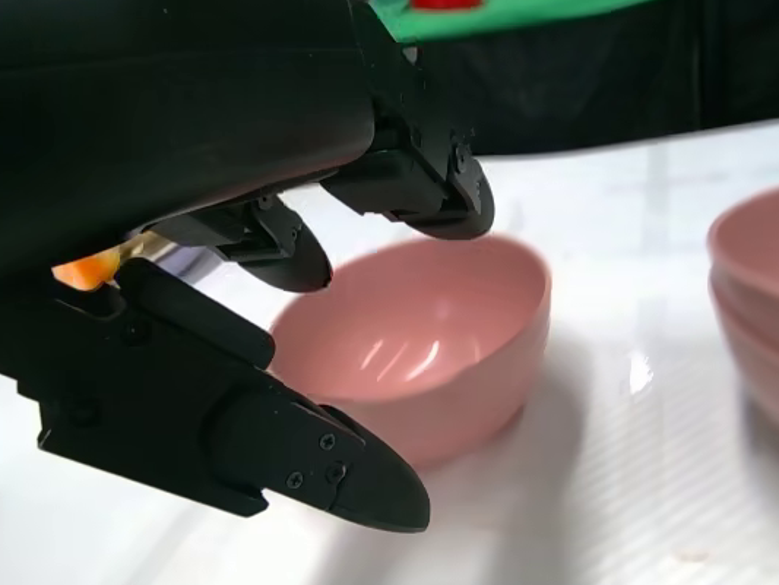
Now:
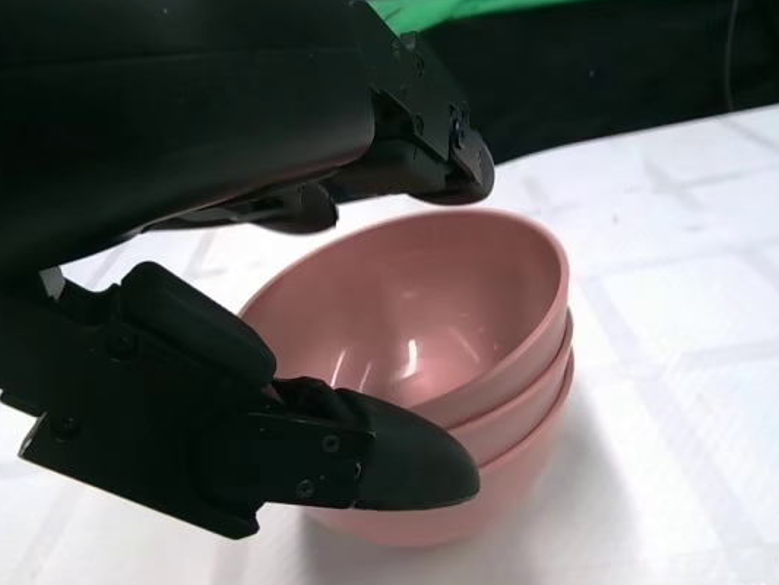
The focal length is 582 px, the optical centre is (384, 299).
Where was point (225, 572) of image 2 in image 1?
[643, 487]
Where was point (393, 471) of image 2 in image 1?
on the gripper
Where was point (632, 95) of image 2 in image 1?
out of view
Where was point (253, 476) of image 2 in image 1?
on the gripper
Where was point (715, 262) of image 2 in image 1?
out of view
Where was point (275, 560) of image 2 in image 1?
[706, 488]
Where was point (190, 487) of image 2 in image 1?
on the gripper
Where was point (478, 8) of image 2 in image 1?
out of view
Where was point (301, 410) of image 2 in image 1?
on the gripper
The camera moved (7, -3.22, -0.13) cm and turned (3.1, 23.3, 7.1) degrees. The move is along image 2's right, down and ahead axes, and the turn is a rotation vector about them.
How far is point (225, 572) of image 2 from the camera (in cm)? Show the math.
In image 1: (643, 487)
Lens distortion: small
Corrected for the turn = (643, 487) rotated by (-3.1, -23.3, -7.1) degrees = (414, 486)
Parallax in x = 414 - 225 = 189 px
Pixels from centre = 414 - 384 = 30 px
Depth = (focal length * move right - pixels from centre * move ahead) / parallax = (582 * 7 - 30 * (-0.13)) / 189 = (4074 - (-3.9)) / 189 = 4077.9 / 189 = 21.6 cm
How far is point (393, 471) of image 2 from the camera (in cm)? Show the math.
In image 1: it moves with the camera, so can't triangulate
Depth ~ 11.1 cm
